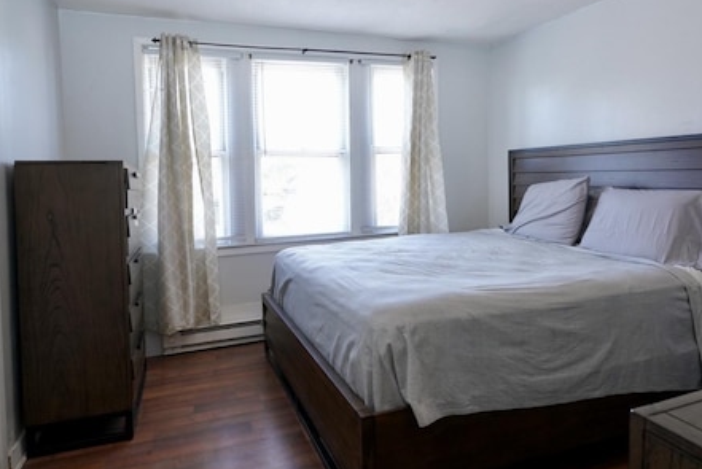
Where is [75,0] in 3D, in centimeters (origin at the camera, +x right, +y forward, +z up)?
(-189, 318, 162)

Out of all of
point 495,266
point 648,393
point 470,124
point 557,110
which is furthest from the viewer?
point 470,124

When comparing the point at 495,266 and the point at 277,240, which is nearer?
the point at 495,266

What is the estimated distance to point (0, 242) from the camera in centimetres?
215

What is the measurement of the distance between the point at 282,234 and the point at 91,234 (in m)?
1.82

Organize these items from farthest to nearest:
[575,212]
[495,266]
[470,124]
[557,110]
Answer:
[470,124] > [557,110] > [575,212] > [495,266]

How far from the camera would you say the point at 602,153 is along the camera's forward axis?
125 inches

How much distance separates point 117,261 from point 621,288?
94.6 inches

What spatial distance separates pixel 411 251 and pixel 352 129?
1.59 meters

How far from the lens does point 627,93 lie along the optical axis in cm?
307

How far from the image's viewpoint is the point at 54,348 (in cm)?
234

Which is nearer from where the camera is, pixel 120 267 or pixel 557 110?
pixel 120 267

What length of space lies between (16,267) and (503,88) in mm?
3968

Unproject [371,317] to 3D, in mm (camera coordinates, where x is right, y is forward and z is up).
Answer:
(82, 1751, -305)

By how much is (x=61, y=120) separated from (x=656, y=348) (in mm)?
3903

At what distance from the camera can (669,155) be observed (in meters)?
2.73

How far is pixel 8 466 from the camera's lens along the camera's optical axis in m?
2.21

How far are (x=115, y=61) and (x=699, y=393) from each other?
391 cm

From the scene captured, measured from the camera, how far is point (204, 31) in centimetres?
361

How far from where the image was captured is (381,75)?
415cm

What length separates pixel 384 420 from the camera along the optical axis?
166 cm

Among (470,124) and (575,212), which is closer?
(575,212)

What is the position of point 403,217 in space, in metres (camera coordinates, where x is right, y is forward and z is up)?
(0.49, 4.20, 0.17)
